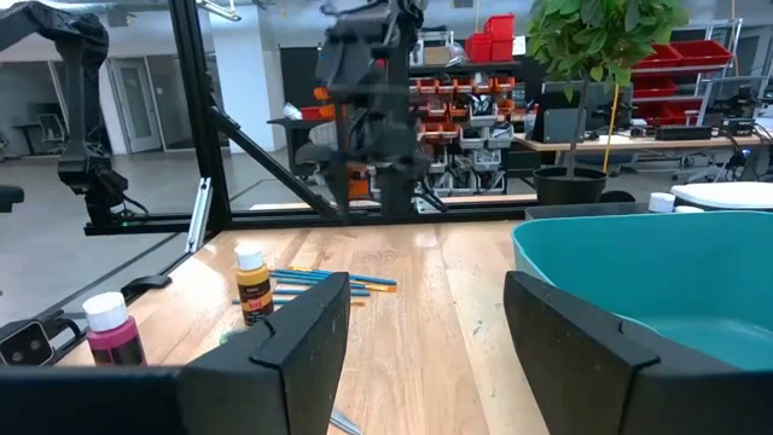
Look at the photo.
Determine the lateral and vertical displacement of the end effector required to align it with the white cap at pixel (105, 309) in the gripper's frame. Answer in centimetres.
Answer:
Left 19.8 centimetres, then down 9.0 centimetres
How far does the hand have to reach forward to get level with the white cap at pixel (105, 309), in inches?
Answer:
4.9 inches
